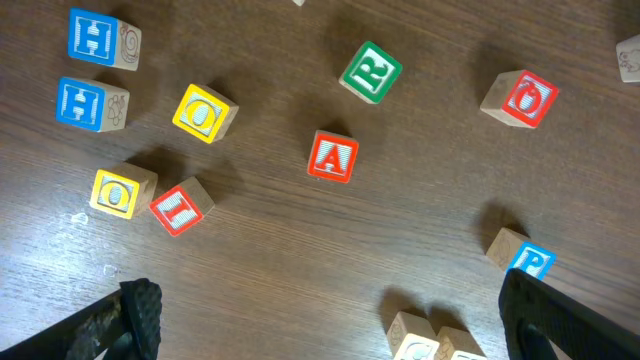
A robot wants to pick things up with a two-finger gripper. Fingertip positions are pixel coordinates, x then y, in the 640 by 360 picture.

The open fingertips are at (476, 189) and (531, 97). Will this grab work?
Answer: No

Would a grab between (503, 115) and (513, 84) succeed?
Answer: No

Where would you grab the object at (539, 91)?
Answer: [[495, 134], [522, 63]]

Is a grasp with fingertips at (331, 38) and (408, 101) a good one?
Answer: Yes

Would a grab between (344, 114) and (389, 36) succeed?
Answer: Yes

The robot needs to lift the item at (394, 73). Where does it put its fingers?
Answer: [[336, 54], [395, 97]]

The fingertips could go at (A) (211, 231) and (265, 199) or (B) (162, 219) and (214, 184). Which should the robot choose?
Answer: B

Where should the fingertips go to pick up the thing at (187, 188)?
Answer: [[186, 157], [186, 243]]

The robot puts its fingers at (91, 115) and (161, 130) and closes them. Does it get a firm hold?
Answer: No

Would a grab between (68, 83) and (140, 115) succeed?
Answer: Yes

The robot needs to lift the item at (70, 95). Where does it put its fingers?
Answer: [[52, 94], [154, 115]]

